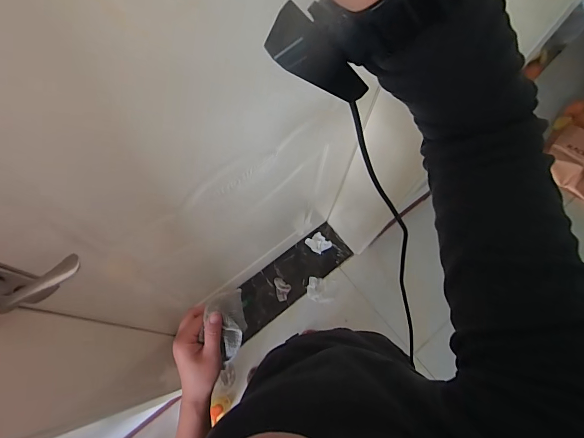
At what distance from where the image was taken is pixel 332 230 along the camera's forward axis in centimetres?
162.1

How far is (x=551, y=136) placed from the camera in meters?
1.971

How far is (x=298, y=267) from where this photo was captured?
61.30 inches

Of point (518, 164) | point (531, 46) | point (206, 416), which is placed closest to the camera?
point (518, 164)

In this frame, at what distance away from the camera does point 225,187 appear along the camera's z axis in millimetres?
703

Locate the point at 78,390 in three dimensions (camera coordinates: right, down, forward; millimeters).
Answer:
(-397, 319, 658)

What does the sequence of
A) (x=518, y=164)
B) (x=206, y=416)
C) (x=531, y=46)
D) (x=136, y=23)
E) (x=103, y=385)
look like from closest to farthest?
(x=518, y=164) < (x=136, y=23) < (x=206, y=416) < (x=531, y=46) < (x=103, y=385)

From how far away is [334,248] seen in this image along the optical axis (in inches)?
63.04

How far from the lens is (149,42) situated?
36.9cm

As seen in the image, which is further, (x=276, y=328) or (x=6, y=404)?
(x=276, y=328)

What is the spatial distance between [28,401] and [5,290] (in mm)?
257

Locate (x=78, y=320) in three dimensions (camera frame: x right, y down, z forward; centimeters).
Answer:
(-39.9, 18.8, 65.9)

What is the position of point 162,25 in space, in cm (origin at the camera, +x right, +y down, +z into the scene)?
(-13.1, -19.6, 35.8)

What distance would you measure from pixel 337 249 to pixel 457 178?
136.4 cm

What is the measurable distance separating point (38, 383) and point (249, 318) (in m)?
0.989

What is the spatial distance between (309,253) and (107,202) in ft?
3.650

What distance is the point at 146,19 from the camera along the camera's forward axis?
339mm

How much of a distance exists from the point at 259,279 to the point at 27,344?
3.323 feet

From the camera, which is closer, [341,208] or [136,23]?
[136,23]

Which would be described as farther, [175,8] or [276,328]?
[276,328]

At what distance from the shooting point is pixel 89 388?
26.54 inches

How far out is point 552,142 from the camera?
191.9 cm

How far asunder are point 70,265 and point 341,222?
1197 millimetres
